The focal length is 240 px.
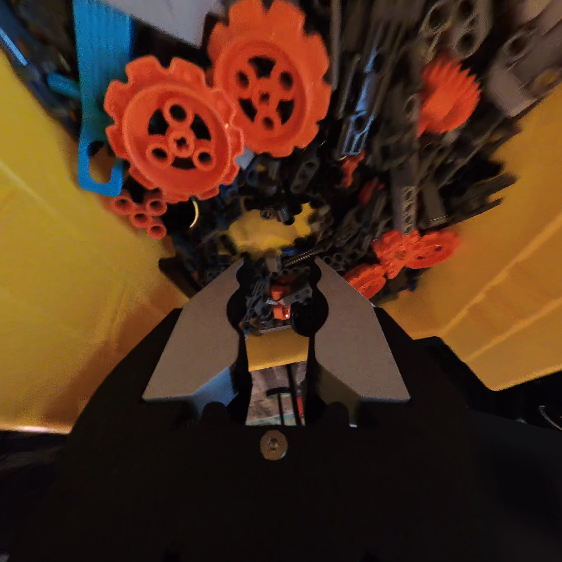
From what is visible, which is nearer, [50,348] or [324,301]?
[50,348]

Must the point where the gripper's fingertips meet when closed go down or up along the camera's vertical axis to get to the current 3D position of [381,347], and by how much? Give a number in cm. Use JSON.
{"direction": "down", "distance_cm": 3.6}

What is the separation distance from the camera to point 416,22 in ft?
0.24

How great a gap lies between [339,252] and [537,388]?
35.3cm

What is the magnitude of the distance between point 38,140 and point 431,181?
0.16 metres

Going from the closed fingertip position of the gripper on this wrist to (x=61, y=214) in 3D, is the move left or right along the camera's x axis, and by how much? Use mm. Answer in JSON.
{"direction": "left", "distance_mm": 67}

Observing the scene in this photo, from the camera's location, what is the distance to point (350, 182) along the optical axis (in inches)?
4.50

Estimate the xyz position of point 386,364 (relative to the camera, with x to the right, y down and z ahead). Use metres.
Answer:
(0.032, 0.025, 0.072)

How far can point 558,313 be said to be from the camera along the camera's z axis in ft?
0.39

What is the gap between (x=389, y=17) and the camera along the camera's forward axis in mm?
60

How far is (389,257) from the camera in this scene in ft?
0.50

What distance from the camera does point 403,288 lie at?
0.22 metres

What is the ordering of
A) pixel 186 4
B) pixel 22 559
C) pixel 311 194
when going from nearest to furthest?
pixel 22 559, pixel 186 4, pixel 311 194

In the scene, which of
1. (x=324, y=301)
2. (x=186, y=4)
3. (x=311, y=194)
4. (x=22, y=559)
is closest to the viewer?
(x=22, y=559)

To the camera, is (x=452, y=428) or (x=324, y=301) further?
(x=324, y=301)

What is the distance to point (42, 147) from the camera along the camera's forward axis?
6.8 cm

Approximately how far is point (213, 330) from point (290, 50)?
0.09 metres

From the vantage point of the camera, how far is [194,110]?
71 mm

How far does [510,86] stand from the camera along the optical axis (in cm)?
8.9

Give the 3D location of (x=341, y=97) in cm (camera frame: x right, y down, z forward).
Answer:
(2.0, -6.3, 8.0)

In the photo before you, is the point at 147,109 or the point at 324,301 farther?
the point at 324,301

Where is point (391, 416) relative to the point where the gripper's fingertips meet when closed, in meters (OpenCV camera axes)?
(0.028, 0.048, -0.094)

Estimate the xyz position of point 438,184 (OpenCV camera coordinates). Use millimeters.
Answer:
(84, -51, 126)

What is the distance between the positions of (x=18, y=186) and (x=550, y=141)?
19.4cm

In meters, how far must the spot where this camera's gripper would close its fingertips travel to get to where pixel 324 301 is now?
0.06

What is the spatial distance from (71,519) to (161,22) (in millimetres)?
110
